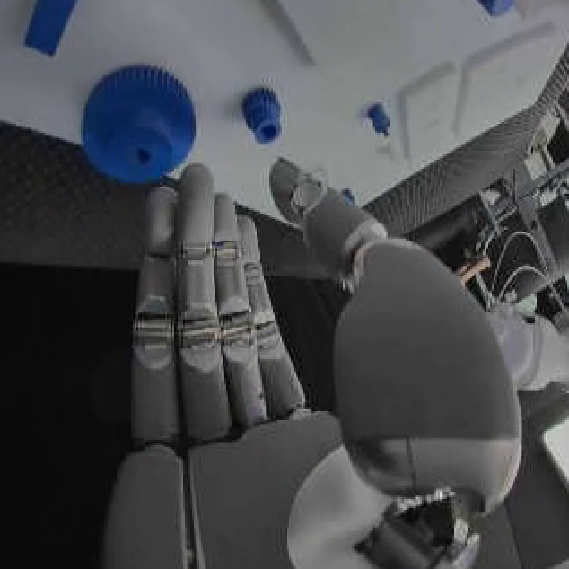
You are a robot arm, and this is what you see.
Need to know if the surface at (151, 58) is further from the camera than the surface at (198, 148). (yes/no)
no

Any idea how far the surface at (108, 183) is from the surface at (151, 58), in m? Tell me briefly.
About 0.085 m apart.

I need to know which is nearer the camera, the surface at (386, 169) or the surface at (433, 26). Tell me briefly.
Pretty sure it's the surface at (433, 26).

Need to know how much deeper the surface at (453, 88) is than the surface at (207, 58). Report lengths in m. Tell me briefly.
0.051 m more distance.

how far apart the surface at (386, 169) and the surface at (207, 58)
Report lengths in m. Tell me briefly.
~0.230 m

